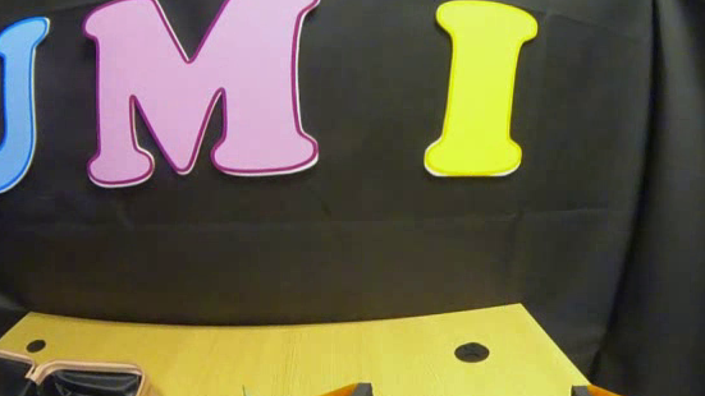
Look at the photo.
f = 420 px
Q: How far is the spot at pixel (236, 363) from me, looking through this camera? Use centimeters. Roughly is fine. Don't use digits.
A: Sixty-two centimetres.
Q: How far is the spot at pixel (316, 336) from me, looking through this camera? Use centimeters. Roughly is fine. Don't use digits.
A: Sixty-nine centimetres.
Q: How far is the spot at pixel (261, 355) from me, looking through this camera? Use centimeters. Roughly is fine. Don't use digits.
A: Sixty-four centimetres.
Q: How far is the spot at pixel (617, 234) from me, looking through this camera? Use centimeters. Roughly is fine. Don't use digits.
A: Seventy centimetres.
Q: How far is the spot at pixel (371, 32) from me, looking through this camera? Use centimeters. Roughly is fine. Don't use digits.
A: Fifty-five centimetres.
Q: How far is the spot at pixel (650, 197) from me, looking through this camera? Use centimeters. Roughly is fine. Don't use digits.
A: Sixty-six centimetres.
